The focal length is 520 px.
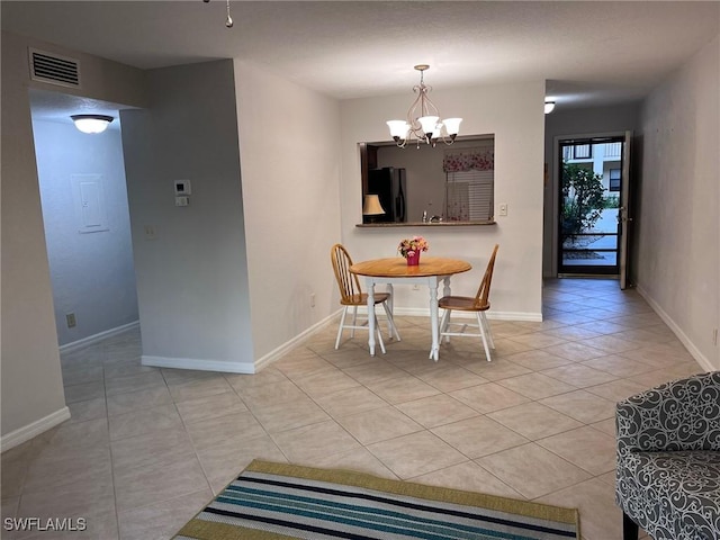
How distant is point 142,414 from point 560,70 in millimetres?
4183

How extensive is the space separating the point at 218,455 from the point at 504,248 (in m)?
3.44

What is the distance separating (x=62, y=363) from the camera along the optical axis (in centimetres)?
445

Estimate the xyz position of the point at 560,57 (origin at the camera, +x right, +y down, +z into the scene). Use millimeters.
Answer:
(1522, -1607, 3951)

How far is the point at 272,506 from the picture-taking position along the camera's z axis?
88.1 inches

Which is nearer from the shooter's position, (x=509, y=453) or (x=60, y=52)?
(x=509, y=453)

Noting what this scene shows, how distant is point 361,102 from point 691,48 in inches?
114

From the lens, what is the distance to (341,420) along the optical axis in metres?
3.09

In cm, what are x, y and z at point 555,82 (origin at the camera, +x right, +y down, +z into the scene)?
(186, -179, 498)

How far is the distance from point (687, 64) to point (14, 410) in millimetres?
5381

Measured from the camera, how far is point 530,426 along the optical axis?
2.91 meters

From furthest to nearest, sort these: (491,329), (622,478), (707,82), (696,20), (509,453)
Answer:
(491,329) → (707,82) → (696,20) → (509,453) → (622,478)

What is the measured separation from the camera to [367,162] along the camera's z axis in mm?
5863

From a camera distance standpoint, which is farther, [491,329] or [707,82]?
[491,329]

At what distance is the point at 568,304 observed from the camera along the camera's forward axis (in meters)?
5.84

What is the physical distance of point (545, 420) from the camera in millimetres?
2992

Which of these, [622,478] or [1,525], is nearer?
[622,478]

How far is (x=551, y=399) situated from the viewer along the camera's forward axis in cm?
327

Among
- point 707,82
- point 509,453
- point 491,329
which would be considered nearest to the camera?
point 509,453

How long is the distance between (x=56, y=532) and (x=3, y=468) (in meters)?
0.78

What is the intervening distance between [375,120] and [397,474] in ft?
12.7

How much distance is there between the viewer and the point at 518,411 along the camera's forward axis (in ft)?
10.2

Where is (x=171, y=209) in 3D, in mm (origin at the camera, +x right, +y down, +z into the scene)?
(-1441, -460, 3988)
